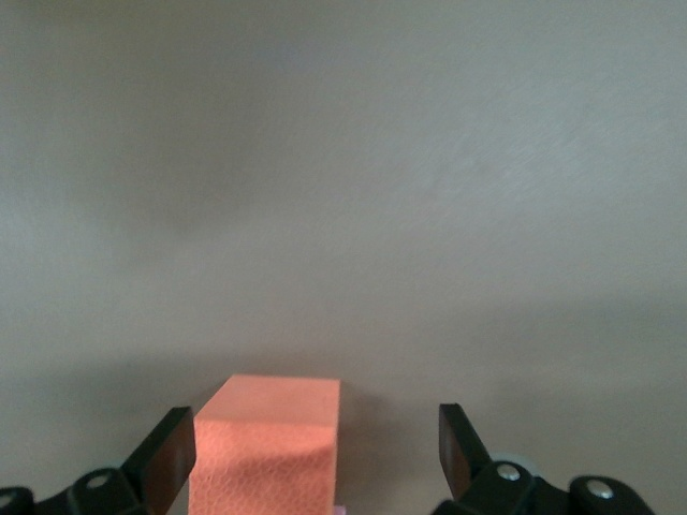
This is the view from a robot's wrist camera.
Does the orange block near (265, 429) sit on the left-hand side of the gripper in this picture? yes
